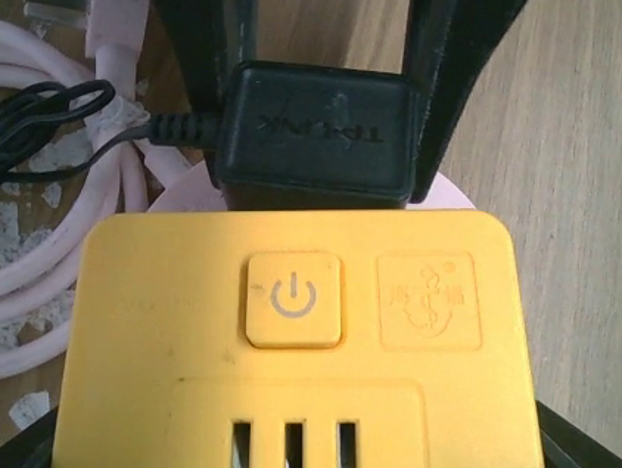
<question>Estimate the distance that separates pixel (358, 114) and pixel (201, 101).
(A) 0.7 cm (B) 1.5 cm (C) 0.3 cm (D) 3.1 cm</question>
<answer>(D) 3.1 cm</answer>
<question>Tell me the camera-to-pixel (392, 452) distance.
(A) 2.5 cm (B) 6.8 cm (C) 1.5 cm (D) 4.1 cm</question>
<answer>(B) 6.8 cm</answer>
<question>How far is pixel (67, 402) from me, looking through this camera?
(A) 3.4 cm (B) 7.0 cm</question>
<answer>(B) 7.0 cm</answer>
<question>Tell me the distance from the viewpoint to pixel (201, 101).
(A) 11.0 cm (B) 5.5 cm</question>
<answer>(A) 11.0 cm</answer>
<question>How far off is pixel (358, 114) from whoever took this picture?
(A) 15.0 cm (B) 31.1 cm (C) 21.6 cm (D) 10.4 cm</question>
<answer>(D) 10.4 cm</answer>
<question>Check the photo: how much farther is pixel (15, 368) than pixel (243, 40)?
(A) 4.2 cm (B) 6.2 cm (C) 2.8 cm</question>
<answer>(A) 4.2 cm</answer>
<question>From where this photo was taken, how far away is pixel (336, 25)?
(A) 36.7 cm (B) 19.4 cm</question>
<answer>(B) 19.4 cm</answer>
